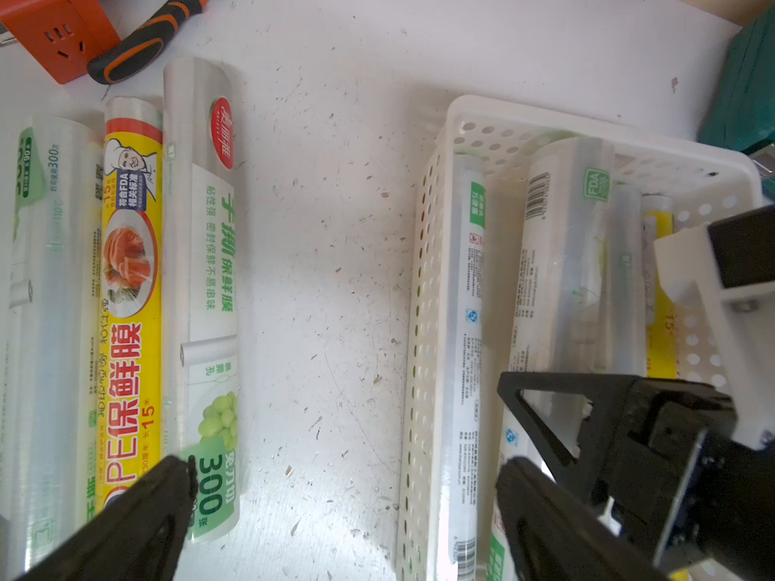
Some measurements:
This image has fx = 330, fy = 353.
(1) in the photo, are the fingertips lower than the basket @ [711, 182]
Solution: yes
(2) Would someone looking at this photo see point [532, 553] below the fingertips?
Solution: yes
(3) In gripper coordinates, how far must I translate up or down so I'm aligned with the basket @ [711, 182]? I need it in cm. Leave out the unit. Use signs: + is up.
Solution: 4.0
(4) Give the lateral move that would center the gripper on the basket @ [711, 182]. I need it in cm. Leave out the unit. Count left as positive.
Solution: -30.3
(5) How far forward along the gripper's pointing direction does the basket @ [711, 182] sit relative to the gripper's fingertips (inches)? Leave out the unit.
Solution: 8.4
